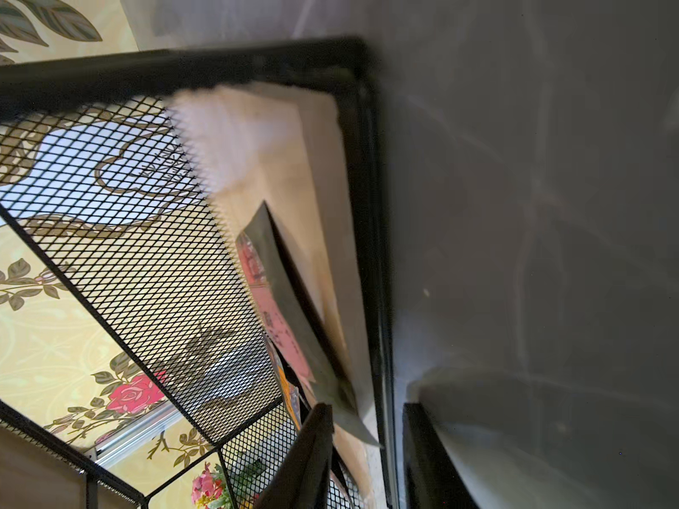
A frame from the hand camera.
- Does the spot at pixel (301, 342) appear deeper in the image than the spot at pixel (429, 337)?
- Yes.
- What's farther from the viewpoint: the spot at pixel (171, 147) or the spot at pixel (99, 451)?
- The spot at pixel (99, 451).
- Let me know the depth of the spot at pixel (49, 170).
- Approx. 328 mm.
